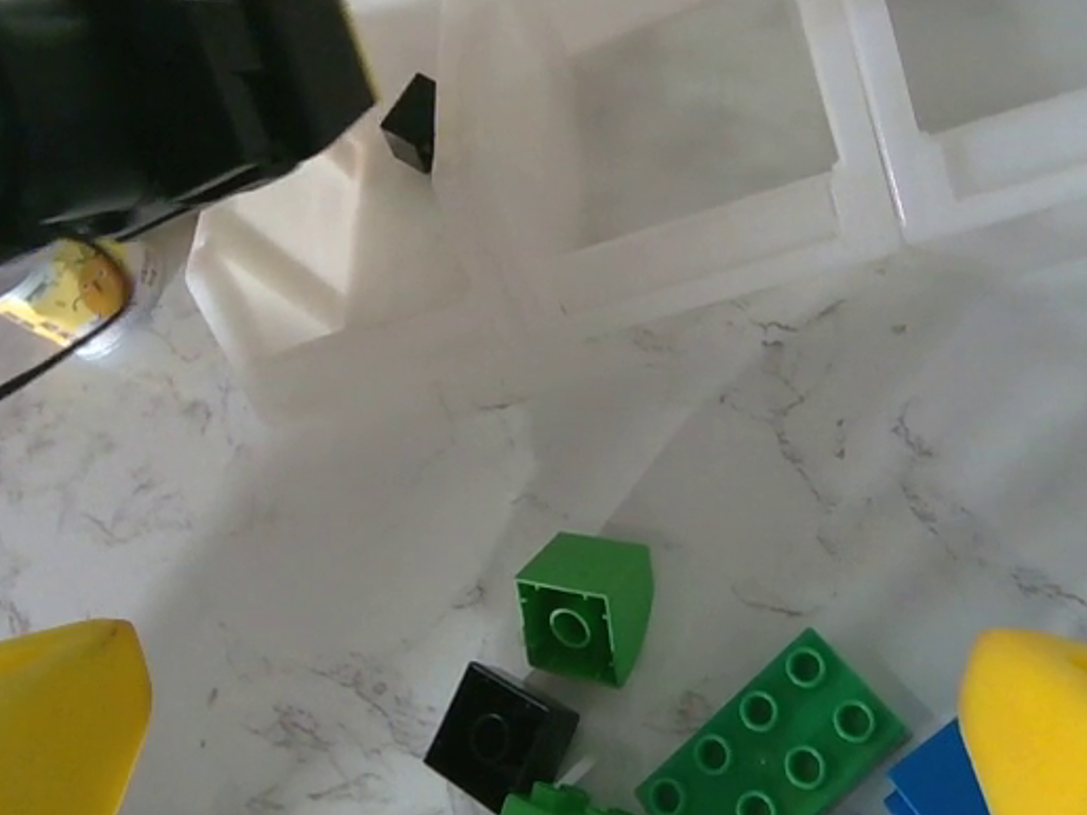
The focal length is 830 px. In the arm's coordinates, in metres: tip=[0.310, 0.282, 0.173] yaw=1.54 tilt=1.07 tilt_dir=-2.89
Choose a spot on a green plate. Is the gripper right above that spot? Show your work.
Green plate: pixel (778, 754)
Spot straight below the gripper: (818, 779)
Gap right in the image ≈ -0.009 m
Gap up in the image ≈ 0.006 m
Image right, in the arm's axes = (cos(yaw), sin(yaw)) = (cos(1.54), sin(1.54)) = (0.031, 1.000)
Image up, in the arm's axes = (-sin(yaw), cos(yaw)) = (-1.000, 0.031)
Move = gap right × image right + gap up × image up = -0.009 × (0.031, 1.000) + 0.006 × (-1.000, 0.031) = (-0.006, -0.009) m
New position = tip + move = (0.310, 0.282) + (-0.006, -0.009) = (0.304, 0.273) m
Length of the move = √((-0.006)² + (-0.009)²) = 0.011 m
Lined up (within 0.02 m)? 0.011 < 0.02, so yes
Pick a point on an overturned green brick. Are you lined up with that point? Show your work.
Overturned green brick: pixel (586, 607)
Spot straight below the gripper: (818, 779)
Gap right in the image ≈ -0.058 m
Gap up in the image ≈ 0.046 m
Image right, in the arm's axes = (cos(yaw), sin(yaw)) = (cos(1.54), sin(1.54)) = (0.031, 1.000)
Image up, in the arm's axes = (-sin(yaw), cos(yaw)) = (-1.000, 0.031)
Move = gap right × image right + gap up × image up = -0.058 × (0.031, 1.000) + 0.046 × (-1.000, 0.031) = (-0.048, -0.057) m
New position = tip + move = (0.310, 0.282) + (-0.048, -0.057) = (0.262, 0.225) m
Length of the move = √((-0.048)² + (-0.057)²) = 0.075 m
Lined up (within 0.02 m)? 0.075 ≥ 0.02, so no
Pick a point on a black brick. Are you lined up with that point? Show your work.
Black brick: pixel (502, 727)
Spot straight below the gripper: (818, 779)
Gap right in the image ≈ -0.087 m
Gap up in the image ≈ 0.016 m
Image right, in the arm's axes = (cos(yaw), sin(yaw)) = (cos(1.54), sin(1.54)) = (0.031, 1.000)
Image up, in the arm's axes = (-sin(yaw), cos(yaw)) = (-1.000, 0.031)
Move = gap right × image right + gap up × image up = -0.087 × (0.031, 1.000) + 0.016 × (-1.000, 0.031) = (-0.019, -0.087) m
New position = tip + move = (0.310, 0.282) + (-0.019, -0.087) = (0.291, 0.195) m
Length of the move = √((-0.019)² + (-0.087)²) = 0.089 m
Lined up (within 0.02 m)? 0.089 ≥ 0.02, so no
